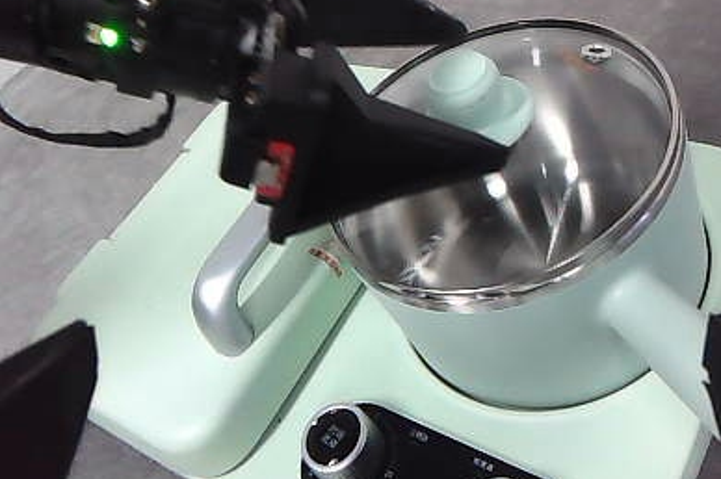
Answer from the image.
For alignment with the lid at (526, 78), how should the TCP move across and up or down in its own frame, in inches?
You'd move 2.2 inches right and 1.4 inches down.

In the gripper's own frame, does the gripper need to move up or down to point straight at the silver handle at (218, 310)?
Move down.

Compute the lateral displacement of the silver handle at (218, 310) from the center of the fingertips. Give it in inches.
About 3.4 inches left.

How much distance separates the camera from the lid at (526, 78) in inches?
It's 14.7 inches away.

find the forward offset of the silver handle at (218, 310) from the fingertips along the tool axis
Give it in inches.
Estimated 9.3 inches.

